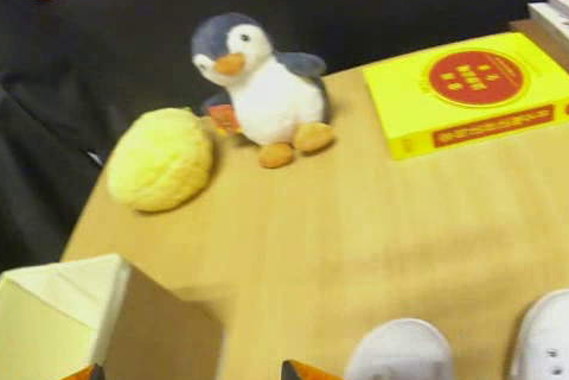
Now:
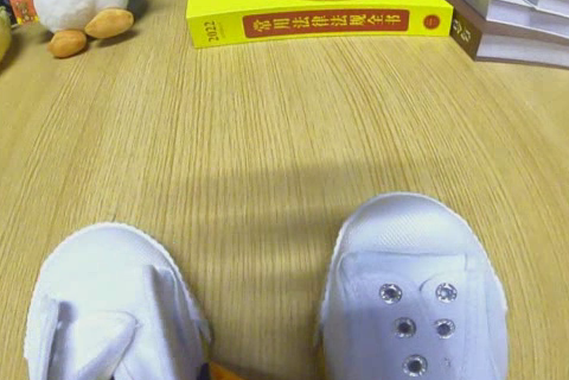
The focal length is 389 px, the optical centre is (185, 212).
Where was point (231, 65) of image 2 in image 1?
[430, 176]
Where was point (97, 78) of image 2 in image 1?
[316, 190]
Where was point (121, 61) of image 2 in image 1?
[331, 171]
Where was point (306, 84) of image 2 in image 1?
[489, 192]
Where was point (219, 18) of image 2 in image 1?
[414, 135]
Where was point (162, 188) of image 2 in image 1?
[404, 293]
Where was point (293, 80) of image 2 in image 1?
[479, 188]
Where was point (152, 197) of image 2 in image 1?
[398, 301]
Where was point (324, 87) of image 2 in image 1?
[502, 193]
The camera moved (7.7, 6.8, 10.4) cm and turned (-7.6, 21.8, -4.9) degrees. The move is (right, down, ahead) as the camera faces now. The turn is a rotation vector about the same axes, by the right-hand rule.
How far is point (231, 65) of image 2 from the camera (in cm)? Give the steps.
In image 1: (430, 176)
Lens distortion: too large to triangulate
Depth by eye ≈ 31.8 cm
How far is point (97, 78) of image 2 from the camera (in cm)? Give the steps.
In image 1: (316, 190)
Lens distortion: too large to triangulate
Depth by eye ≈ 35.6 cm
